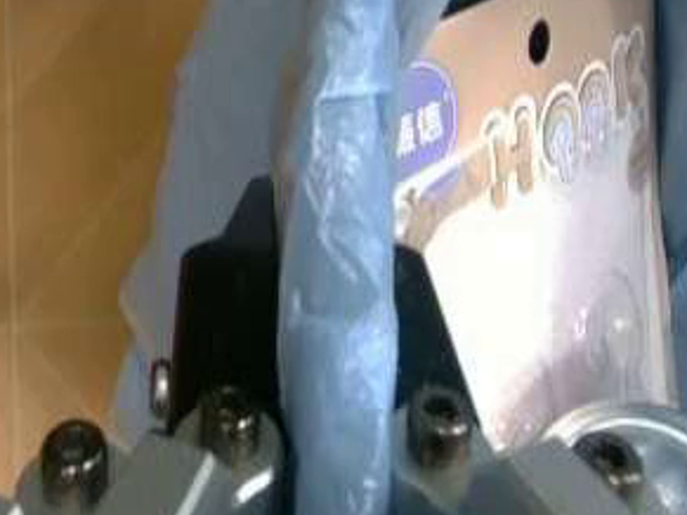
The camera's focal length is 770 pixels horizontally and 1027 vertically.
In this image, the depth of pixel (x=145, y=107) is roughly 0.881 meters.
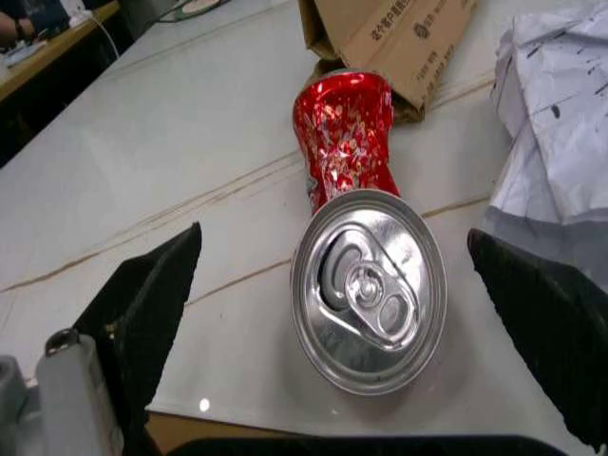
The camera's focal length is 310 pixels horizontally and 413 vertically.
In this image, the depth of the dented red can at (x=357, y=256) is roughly 0.113 meters.
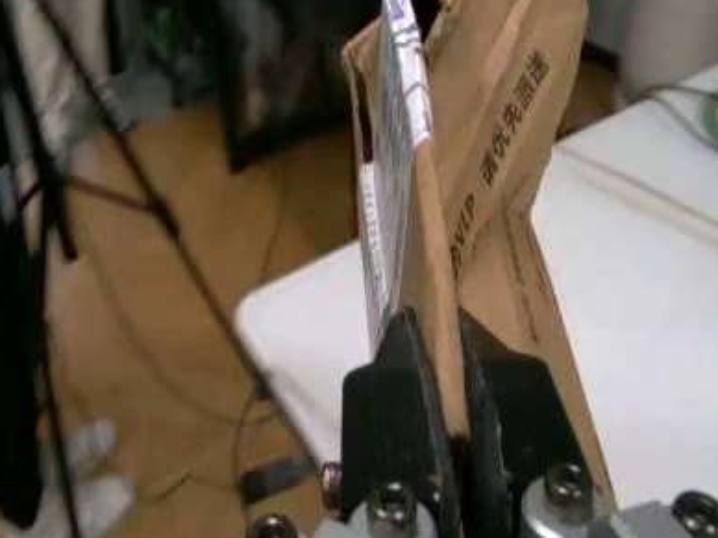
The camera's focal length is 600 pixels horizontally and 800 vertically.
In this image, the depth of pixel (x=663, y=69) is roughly 2.261 meters.
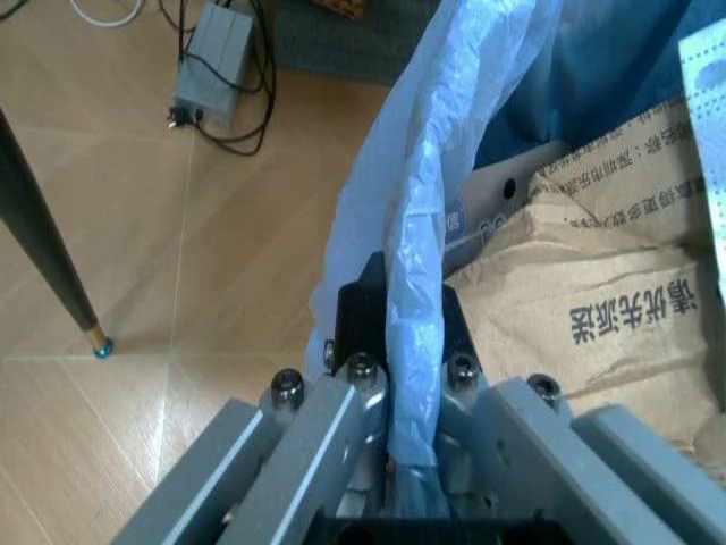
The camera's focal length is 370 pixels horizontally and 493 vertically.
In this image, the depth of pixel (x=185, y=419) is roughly 0.713 meters.
